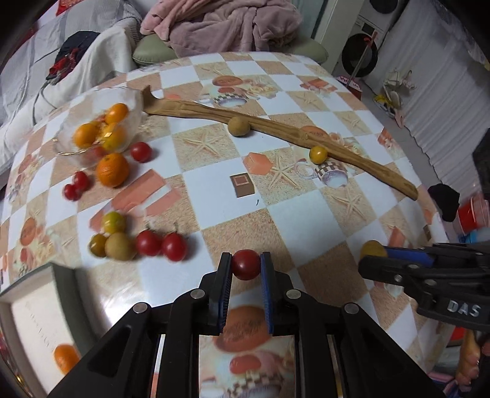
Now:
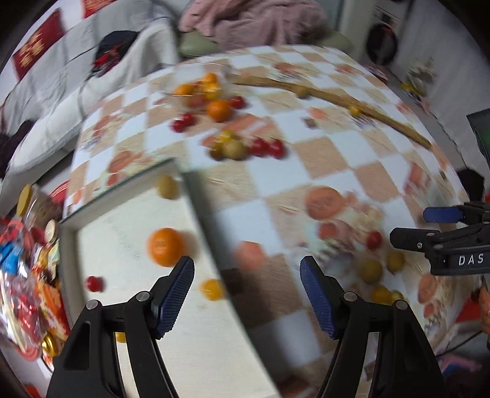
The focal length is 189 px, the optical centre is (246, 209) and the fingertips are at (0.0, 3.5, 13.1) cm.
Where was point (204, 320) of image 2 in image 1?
out of view
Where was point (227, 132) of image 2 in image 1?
[113, 214]
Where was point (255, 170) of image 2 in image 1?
[145, 280]
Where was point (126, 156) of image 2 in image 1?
[32, 227]
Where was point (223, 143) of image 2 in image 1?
[105, 235]
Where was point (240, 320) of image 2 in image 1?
out of view
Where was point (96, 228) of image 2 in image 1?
[21, 309]
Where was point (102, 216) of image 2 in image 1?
[22, 298]
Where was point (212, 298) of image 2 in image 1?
out of view
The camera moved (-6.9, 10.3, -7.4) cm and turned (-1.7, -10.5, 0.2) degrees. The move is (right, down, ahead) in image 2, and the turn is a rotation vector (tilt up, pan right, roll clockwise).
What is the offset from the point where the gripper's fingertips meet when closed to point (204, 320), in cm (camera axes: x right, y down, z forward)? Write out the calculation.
Match in image 1: out of view, so can't triangulate
Depth ≈ 16.0 cm
Right of the camera ≈ -4.1 cm
Down from the camera ≈ 11.0 cm
Offset = (right, down, depth) − fingertips = (-4.1, 11.0, 16.0) − (0.0, 3.5, 13.1) = (-4.1, 7.5, 2.9) cm
If I closed now, would that point be between the fingertips? no
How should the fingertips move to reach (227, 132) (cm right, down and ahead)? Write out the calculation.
Match in image 1: (113, 214)
Lens distortion: too large to triangulate
Depth ≈ 22.9 cm
Right of the camera ≈ -2.5 cm
Down from the camera ≈ -9.9 cm
Offset = (right, down, depth) − fingertips = (-2.5, -9.9, 22.9) − (0.0, 3.5, 13.1) = (-2.5, -13.4, 9.8) cm
If I closed now, would that point be between the fingertips? no
